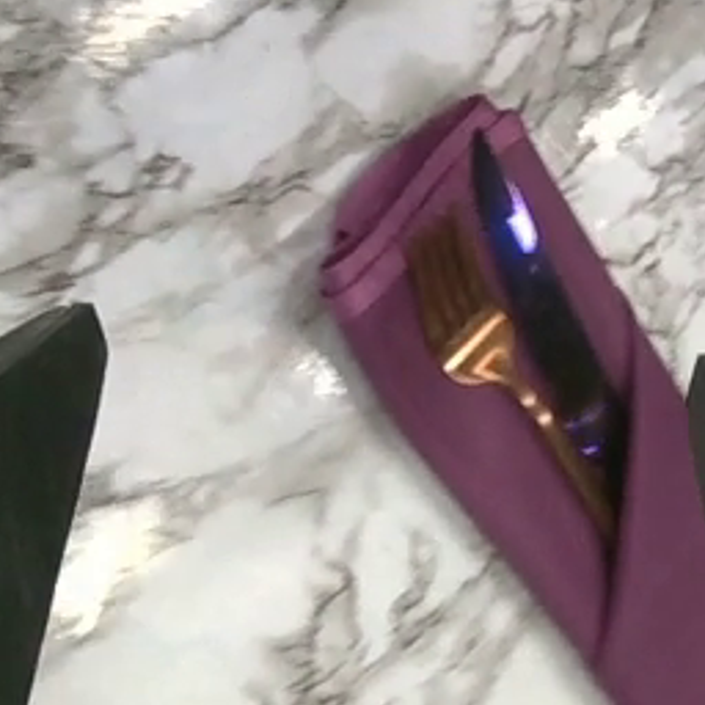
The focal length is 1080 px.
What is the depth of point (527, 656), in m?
0.36
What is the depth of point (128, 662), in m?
0.30
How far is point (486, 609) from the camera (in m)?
0.35
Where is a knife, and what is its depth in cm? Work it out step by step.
Pixel: (585, 403)
Opposite edges: (474, 170), (624, 480)
Span in the image = √((624 − 474)² + (480 − 170)²) = 344 px
Real span ≈ 11.2 cm
Distance = focal length × real span / span in the image = 1080 × 11.2 / 344 = 35.2 cm
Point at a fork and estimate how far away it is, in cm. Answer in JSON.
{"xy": [469, 334], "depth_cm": 32.9}
